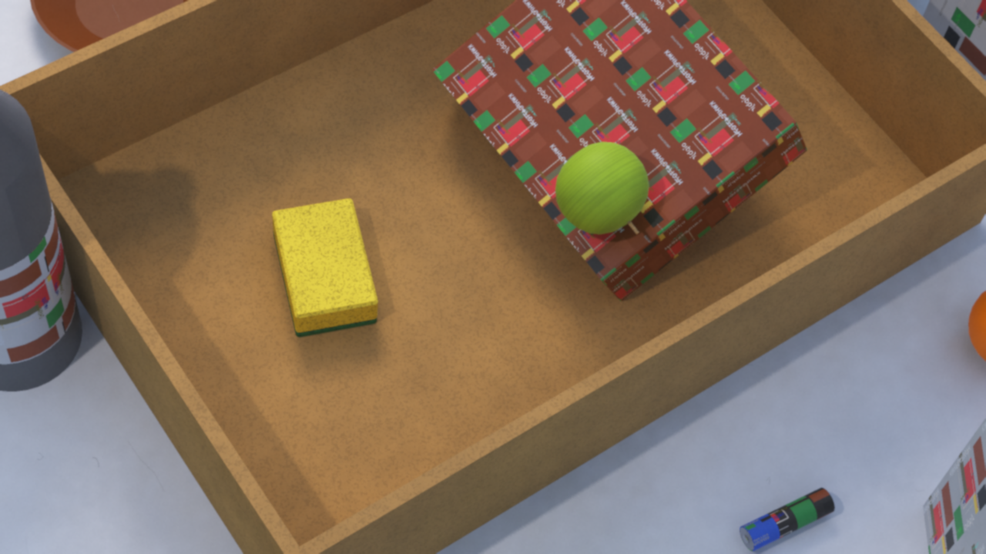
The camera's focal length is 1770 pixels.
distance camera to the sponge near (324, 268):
4.0 feet.
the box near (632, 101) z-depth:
4.1 feet.
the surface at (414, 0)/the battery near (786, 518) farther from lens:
The surface at (414, 0).
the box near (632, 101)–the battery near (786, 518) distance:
1.0 feet.
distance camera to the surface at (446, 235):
4.2 feet.
